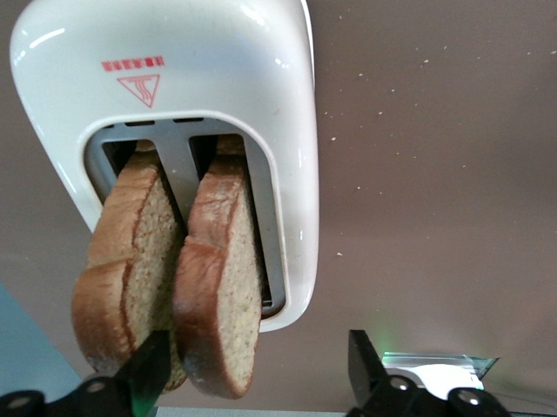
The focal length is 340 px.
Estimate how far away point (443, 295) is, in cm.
46.8
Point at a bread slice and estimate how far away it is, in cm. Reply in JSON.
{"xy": [218, 290], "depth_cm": 12.7}
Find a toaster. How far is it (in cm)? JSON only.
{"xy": [178, 74], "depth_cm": 12.9}
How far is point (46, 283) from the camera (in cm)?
47.6
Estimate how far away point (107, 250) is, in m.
0.135
